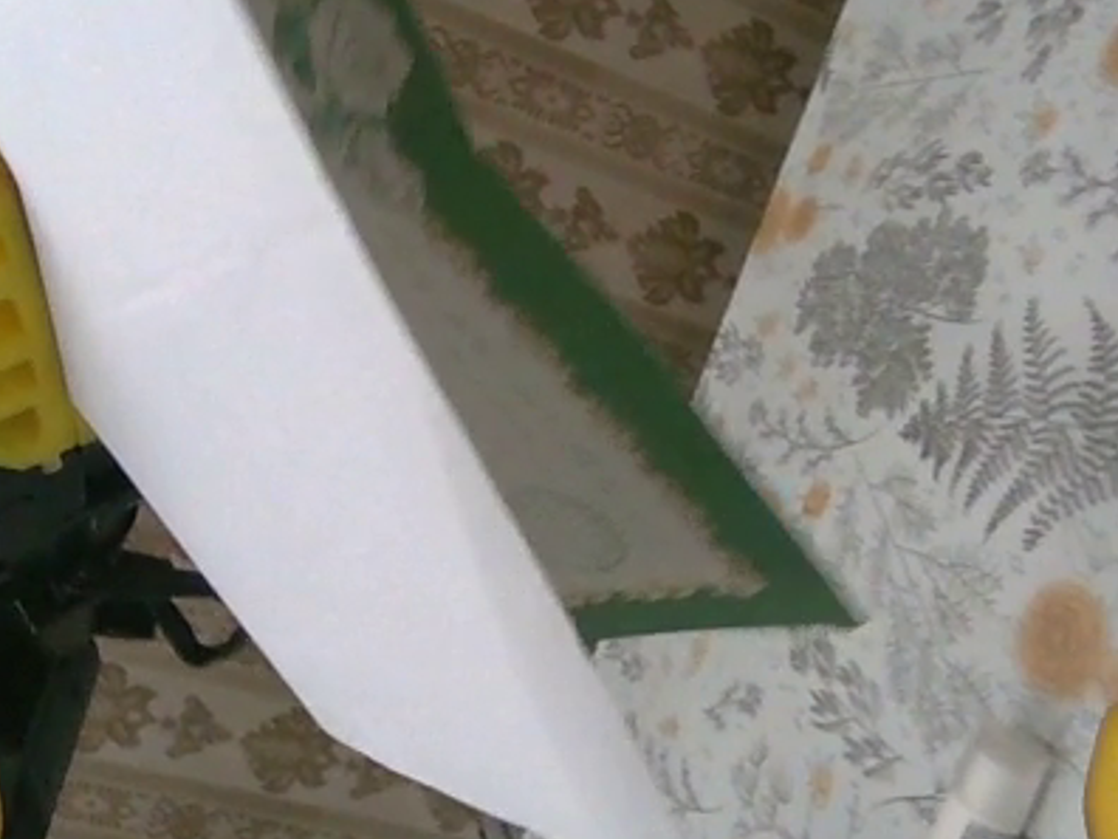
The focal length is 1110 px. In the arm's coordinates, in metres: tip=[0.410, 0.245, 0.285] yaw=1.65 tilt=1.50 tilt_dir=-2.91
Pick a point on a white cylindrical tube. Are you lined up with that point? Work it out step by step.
White cylindrical tube: pixel (986, 809)
Going straight down, the gripper lands: right of the picture
Error right in the picture ≈ -0.163 m
Error up in the picture ≈ 0.152 m
Picture right, in the arm's axes = (cos(yaw), sin(yaw)) = (cos(1.65), sin(1.65)) = (-0.079, 0.997)
Picture up, in the arm's axes = (-sin(yaw), cos(yaw)) = (-0.997, -0.079)
Move = error right × picture right + error up × picture up = -0.163 × (-0.079, 0.997) + 0.152 × (-0.997, -0.079) = (-0.139, -0.175) m
Goal = tip + move = (0.410, 0.245) + (-0.139, -0.175) = (0.271, 0.070) m
Length of the move = √((-0.139)² + (-0.175)²) = 0.223 m
Lined up (within 0.02 m)? 0.223 ≥ 0.02, so no
